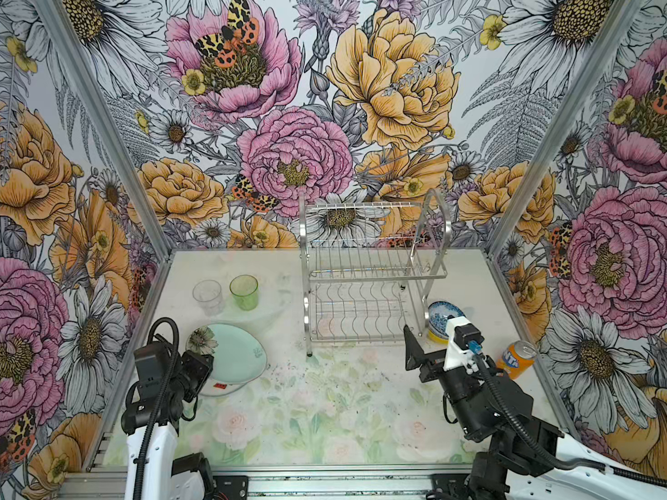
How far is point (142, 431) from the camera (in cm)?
50.9
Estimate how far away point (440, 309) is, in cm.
100.3
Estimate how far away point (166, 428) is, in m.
0.534
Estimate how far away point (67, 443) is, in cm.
79.1
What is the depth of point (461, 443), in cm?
82.8
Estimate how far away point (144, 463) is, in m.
0.486
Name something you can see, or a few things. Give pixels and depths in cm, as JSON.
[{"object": "green glass jar", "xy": [242, 288], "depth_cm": 103.6}, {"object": "clear glass cup", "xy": [211, 299], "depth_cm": 100.1}, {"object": "aluminium front rail frame", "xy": [78, 497], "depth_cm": 78.0}]
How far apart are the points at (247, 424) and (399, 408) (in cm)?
38.8
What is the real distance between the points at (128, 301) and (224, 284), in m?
0.302
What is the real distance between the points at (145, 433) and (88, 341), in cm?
48.0
